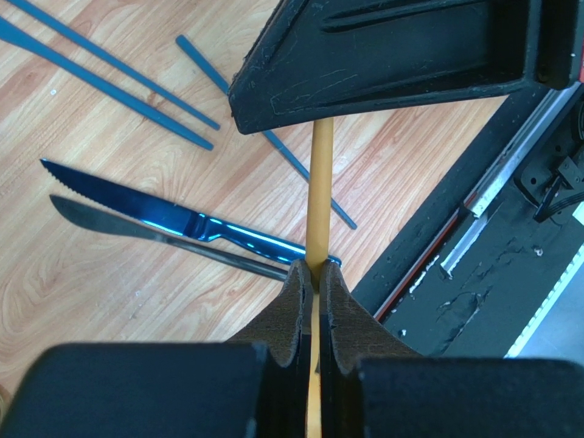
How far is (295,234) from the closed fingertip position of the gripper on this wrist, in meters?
0.157

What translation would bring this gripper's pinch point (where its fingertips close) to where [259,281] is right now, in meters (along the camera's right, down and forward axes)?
(-0.034, 0.027, 0.153)

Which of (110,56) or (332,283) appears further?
(110,56)

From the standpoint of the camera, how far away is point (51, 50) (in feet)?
0.863

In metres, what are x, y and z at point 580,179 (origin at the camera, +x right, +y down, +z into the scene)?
(0.265, -0.036, 0.344)

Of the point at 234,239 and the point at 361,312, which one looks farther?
the point at 234,239

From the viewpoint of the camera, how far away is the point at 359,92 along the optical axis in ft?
0.360

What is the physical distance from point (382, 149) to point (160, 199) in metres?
0.174

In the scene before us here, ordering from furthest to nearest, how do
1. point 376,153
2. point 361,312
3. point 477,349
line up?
point 477,349
point 376,153
point 361,312

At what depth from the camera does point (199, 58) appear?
0.916ft

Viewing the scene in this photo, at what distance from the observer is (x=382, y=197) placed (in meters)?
0.319

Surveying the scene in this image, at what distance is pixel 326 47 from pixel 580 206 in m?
0.365

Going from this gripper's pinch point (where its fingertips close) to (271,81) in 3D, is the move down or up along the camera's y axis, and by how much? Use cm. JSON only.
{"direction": "up", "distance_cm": 5.8}

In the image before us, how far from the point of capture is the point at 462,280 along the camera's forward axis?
335 millimetres

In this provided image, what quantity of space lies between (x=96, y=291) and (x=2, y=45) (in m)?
0.167

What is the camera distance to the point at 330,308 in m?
0.097

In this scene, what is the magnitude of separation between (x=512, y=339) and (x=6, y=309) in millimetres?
398

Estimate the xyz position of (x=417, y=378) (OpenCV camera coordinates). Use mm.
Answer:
(10, 13, 31)

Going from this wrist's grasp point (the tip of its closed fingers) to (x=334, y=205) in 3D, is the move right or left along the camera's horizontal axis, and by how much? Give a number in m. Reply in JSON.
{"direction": "right", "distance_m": 0.024}

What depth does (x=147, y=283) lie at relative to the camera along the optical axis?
0.285 metres

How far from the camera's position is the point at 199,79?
0.285m

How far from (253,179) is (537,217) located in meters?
0.255

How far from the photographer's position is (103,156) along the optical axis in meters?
0.275

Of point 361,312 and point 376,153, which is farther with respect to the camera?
point 376,153

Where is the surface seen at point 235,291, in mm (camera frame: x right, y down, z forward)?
(-42, 54, 298)

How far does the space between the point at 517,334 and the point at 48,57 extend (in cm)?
42.7

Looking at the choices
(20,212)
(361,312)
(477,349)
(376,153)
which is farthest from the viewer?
(477,349)
